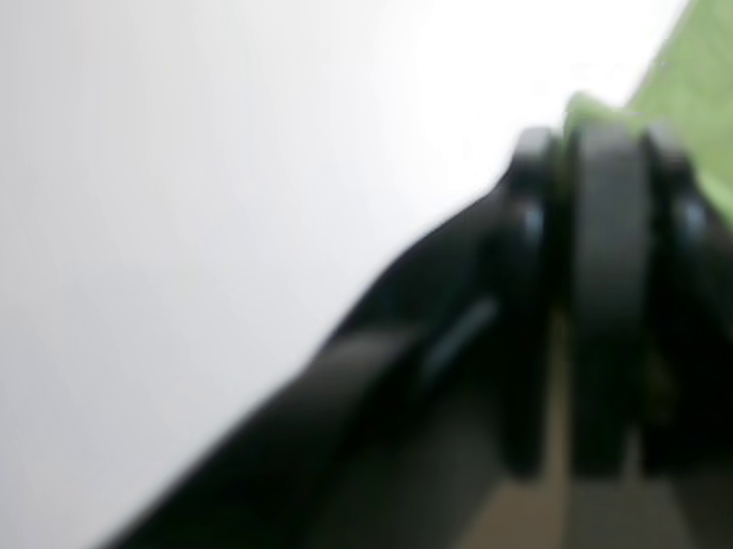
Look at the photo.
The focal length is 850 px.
**Measure how far the spot at (x=235, y=482) and the bare white tabletop at (x=35, y=55) are from each other.
[A] 0.08 meters
[B] 0.04 meters
[C] 0.16 meters**
[C]

**Please report the distance between the lens and the bare white tabletop at (x=35, y=55).
[A] 0.40 meters
[B] 0.80 meters
[C] 0.20 meters**
[C]

**What is the distance between the camera and the spot at (x=13, y=146)?
[A] 0.04 meters
[B] 0.06 meters
[C] 0.11 meters
[D] 0.20 meters**
[D]

**closer one? the spot at (x=70, y=260) / the spot at (x=235, y=482)
[A] the spot at (x=235, y=482)
[B] the spot at (x=70, y=260)**
[A]

**What's the camera depth reading for the spot at (x=101, y=459)?
[A] 0.05 meters
[B] 0.18 meters
[C] 0.12 meters
[D] 0.08 meters**
[B]

**Could you estimate how far the spot at (x=290, y=202) is from the camera?
[A] 0.07 meters
[B] 0.19 meters
[C] 0.33 meters
[D] 0.12 meters**
[B]

